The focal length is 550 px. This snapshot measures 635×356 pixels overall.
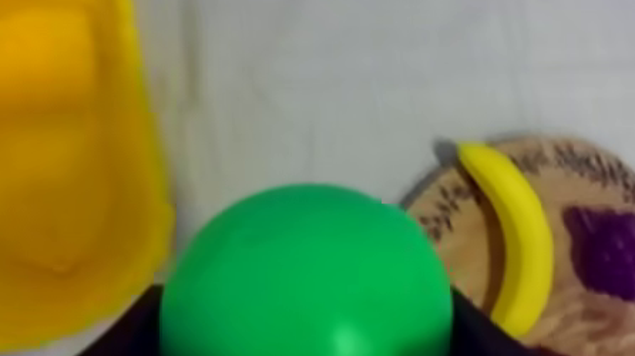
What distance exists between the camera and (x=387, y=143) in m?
0.393

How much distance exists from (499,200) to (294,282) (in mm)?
291

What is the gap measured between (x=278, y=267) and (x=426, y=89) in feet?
1.033

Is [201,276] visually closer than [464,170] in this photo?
Yes

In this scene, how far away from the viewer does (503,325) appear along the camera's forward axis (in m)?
0.382

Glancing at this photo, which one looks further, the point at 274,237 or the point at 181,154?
the point at 181,154

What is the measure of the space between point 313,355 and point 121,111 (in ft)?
0.907

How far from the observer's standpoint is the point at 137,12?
1.196 feet

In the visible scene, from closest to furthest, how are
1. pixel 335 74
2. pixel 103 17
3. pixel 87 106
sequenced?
pixel 103 17 → pixel 87 106 → pixel 335 74

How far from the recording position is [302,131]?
0.383 meters

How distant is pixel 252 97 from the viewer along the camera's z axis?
0.377 m

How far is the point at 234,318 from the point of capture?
10.6 centimetres

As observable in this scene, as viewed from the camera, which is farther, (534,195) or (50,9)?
(534,195)

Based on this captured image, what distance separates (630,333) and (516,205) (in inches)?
7.50

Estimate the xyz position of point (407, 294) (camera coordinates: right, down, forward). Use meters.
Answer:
(0.019, 0.024, 0.114)

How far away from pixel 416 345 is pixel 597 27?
1.419 feet

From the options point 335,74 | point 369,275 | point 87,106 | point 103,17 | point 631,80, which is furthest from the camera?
point 631,80

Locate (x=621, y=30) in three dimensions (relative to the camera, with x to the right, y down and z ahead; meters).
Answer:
(0.282, -0.138, 0.442)

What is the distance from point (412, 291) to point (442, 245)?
0.286 metres

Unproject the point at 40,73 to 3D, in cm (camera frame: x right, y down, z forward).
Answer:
(-18.8, -7.4, 33.9)

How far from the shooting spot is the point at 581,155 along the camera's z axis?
408mm

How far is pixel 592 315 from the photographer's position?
1.357 ft

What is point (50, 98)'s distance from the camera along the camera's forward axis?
34.2cm
